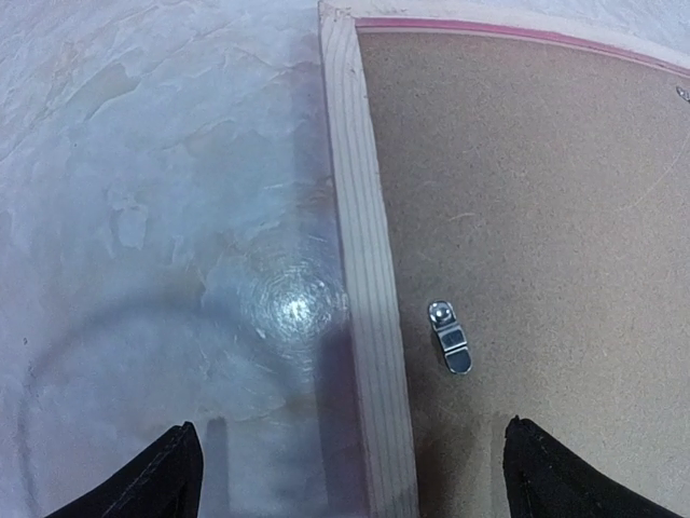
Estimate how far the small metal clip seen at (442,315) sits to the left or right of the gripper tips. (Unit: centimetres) right 3.0
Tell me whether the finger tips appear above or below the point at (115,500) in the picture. above
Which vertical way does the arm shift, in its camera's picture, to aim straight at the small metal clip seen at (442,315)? up
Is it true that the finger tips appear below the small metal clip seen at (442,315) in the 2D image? yes
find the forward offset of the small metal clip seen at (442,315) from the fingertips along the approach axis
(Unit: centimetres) 3.5
